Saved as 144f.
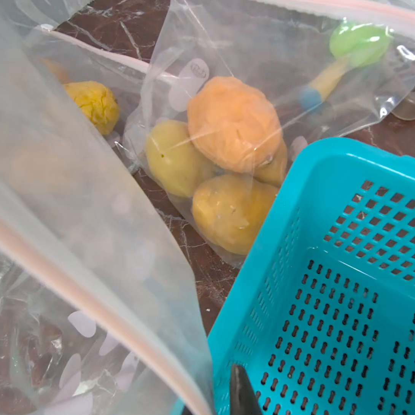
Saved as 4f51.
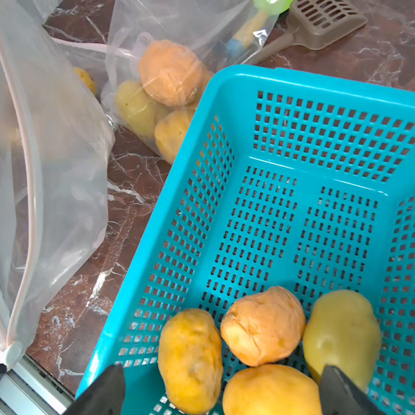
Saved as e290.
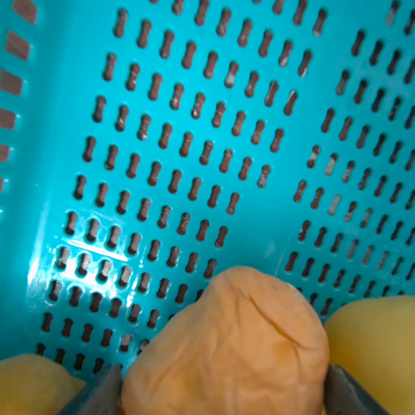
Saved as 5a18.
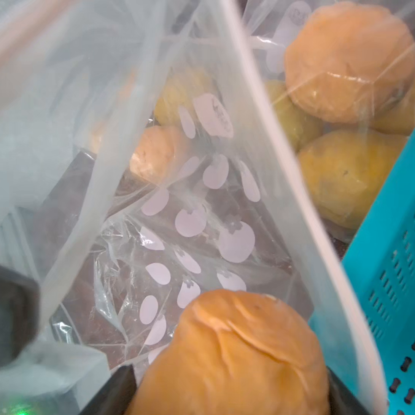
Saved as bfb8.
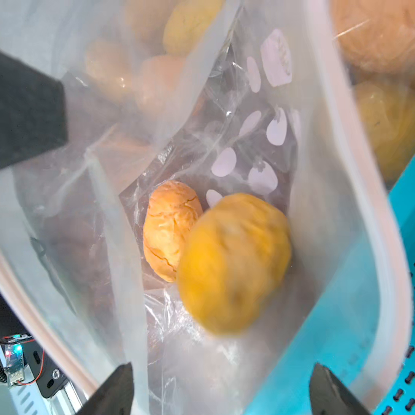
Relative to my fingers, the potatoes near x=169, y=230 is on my left.
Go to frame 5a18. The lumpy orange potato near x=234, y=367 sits 29 millimetres from the gripper's fingertips.
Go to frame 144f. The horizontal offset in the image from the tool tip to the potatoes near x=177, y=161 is 37 millimetres left.
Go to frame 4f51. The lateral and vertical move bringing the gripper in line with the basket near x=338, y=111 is 118 millimetres right and 73 millimetres up.
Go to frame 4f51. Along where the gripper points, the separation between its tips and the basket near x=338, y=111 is 223 millimetres.
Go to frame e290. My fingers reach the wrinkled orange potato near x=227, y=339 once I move 2 millimetres right, 25 millimetres up and 6 millimetres back.
